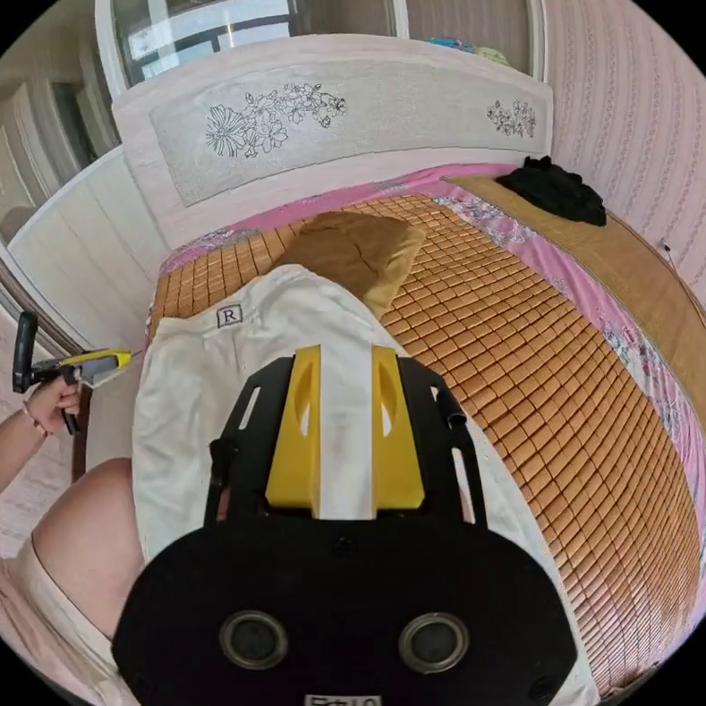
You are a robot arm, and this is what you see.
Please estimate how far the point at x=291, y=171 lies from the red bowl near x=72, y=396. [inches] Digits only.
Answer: not in this picture
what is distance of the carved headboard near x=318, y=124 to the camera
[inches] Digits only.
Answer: 22.5
